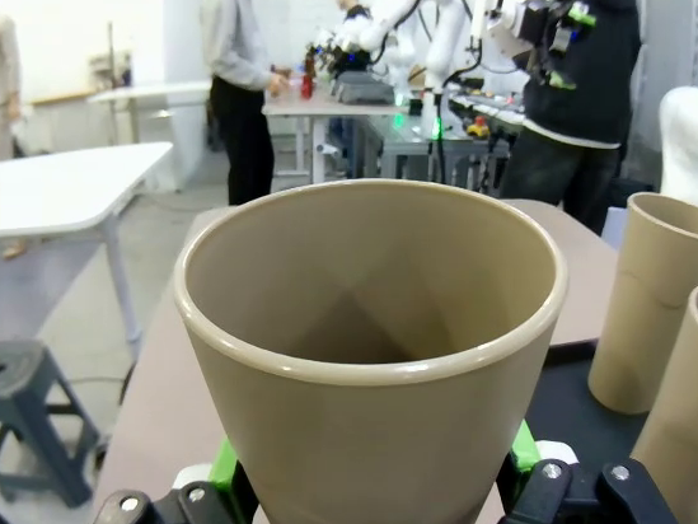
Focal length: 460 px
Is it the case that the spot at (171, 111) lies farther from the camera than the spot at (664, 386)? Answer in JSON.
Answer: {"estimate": true}
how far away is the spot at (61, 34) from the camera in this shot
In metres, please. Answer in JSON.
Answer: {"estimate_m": 3.47}
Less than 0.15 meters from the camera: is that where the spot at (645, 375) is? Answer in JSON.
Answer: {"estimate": false}
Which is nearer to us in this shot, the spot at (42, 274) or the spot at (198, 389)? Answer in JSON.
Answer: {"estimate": "spot at (198, 389)"}
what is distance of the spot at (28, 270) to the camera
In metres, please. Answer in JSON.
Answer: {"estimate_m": 2.32}
